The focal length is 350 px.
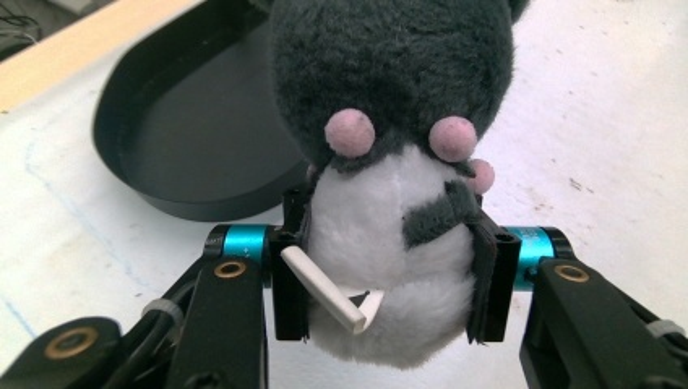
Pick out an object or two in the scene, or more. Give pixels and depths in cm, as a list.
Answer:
- tray (195, 138): 24.5 cm
- white tag (328, 290): 7.1 cm

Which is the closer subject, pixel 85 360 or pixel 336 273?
pixel 85 360

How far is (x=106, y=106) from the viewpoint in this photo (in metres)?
0.228

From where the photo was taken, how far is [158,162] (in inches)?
9.25

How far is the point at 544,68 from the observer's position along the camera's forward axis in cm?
28.1

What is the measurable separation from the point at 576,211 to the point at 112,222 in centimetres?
29.3

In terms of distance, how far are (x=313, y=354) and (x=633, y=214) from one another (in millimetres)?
218

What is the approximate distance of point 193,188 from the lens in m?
0.227

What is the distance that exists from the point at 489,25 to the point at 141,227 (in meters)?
0.221

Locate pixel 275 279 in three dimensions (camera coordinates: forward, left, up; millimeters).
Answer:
(82, 16, -20)

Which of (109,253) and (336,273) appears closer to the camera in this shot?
(336,273)

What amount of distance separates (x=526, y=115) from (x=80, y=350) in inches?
11.15

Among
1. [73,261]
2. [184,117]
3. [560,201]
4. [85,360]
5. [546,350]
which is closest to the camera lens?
[85,360]

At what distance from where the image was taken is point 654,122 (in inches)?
10.19

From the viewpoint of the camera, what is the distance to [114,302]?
0.195 meters

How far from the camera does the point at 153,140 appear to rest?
0.243 metres

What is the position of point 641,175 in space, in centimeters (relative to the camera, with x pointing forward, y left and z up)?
(23.8, -20.3, 1.3)

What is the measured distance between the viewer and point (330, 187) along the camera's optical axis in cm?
7.3
